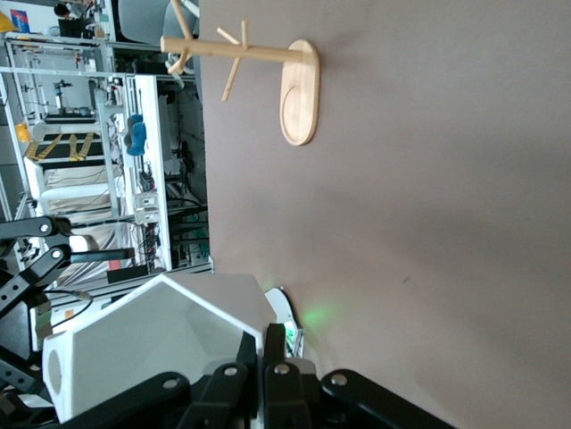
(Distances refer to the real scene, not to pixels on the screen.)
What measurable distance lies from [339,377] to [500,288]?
1.390ft

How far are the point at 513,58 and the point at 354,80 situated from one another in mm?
274

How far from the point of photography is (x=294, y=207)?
0.868 meters

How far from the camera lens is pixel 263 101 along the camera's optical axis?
3.049 ft

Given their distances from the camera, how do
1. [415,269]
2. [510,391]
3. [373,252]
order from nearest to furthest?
[510,391], [415,269], [373,252]

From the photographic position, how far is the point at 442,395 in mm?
547

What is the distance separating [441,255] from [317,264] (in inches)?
13.61

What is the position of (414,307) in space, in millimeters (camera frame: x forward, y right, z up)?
(572, 211, -151)

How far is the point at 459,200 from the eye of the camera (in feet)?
1.560

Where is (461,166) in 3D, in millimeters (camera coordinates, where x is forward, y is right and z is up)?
(466, 236, 67)

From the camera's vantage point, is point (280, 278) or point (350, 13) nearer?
point (350, 13)

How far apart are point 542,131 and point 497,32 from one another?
0.427 feet

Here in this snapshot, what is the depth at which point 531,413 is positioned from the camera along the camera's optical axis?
0.430 m

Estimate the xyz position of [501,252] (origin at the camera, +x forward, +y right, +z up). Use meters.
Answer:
(0.434, 0.271, -0.046)

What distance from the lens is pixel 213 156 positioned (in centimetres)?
135.1

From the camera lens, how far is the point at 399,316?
60.6cm

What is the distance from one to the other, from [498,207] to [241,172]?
2.701 feet

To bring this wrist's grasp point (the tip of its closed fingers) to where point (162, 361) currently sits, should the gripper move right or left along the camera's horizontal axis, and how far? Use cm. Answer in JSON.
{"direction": "left", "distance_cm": 5.4}

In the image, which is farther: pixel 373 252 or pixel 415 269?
pixel 373 252

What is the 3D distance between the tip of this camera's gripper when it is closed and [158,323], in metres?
0.058

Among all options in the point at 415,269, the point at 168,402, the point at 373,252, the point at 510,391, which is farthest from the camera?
the point at 373,252

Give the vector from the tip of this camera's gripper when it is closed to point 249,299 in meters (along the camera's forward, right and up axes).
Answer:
(0.012, -0.009, 0.017)

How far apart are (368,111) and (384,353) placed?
0.448m

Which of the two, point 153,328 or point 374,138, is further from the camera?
point 374,138

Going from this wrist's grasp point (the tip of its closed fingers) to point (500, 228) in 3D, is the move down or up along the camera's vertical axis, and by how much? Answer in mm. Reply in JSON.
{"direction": "up", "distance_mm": 44}

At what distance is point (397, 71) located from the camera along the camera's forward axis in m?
0.534

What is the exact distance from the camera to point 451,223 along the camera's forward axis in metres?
0.490
